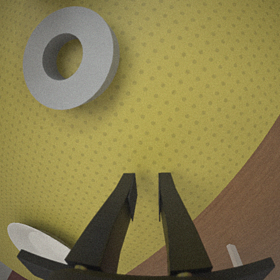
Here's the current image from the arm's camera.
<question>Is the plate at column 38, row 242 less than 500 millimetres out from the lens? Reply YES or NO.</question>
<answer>YES</answer>
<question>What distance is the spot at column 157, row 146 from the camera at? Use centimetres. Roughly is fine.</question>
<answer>13</answer>
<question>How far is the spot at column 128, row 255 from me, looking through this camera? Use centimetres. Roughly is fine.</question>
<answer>18</answer>
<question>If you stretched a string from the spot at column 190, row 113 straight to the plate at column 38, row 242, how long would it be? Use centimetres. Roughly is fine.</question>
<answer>27</answer>
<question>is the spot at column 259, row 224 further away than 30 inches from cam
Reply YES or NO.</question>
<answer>YES</answer>
